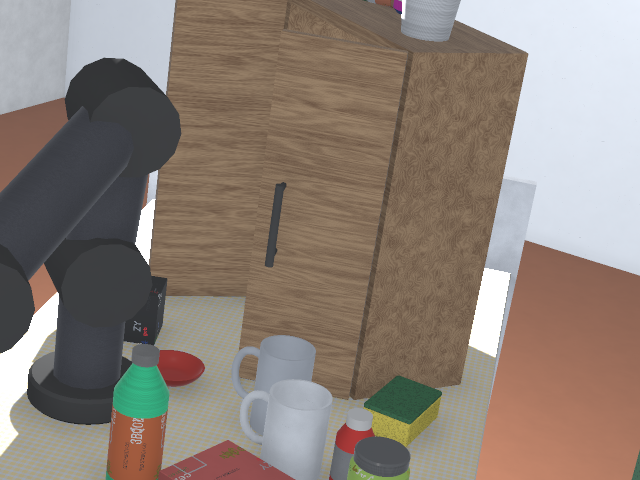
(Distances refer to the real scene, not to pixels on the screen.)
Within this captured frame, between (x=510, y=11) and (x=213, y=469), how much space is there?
9.870 feet

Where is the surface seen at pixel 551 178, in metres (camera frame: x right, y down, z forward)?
(0.769, -0.204, 4.306)

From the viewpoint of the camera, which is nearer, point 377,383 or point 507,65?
point 507,65

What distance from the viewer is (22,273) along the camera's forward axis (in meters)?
1.28

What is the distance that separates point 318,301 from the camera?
168.5 cm

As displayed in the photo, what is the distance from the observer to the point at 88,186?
1.40m

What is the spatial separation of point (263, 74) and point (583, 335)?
2.13m

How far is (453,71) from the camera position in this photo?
160.0cm

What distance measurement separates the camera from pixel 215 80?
1837mm

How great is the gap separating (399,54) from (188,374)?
514 mm

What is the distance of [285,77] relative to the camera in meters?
1.59

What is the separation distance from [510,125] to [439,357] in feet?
1.10

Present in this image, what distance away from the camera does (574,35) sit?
414.1 centimetres

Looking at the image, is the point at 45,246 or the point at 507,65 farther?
the point at 507,65

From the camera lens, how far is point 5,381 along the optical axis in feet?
5.41

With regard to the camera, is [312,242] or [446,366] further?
[446,366]

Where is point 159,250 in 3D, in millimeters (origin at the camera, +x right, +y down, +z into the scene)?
(-237, 16, 1917)
